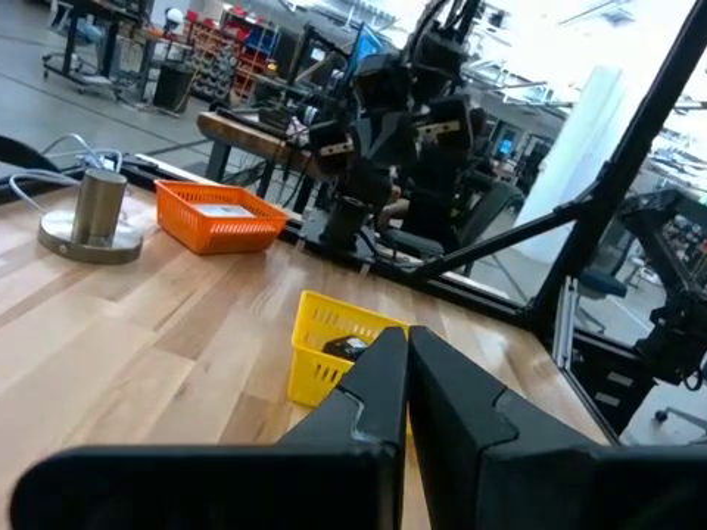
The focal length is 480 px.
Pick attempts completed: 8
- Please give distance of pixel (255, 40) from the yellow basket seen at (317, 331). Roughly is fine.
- About 4.0 metres, straight-line.
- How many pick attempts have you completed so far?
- I have completed 8 pick attempts so far.
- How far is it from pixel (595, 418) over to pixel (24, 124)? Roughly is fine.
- Just about 4.0 metres.
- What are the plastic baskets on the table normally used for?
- They are normally used for holding and organising small items.
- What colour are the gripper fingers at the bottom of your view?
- The gripper fingers are black.
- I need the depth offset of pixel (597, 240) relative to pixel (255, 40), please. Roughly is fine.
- That's about -3.1 metres.
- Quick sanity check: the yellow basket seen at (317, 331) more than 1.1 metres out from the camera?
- Nope.
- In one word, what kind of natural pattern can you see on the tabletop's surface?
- Woodgrain
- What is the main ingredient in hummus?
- Chickpeas
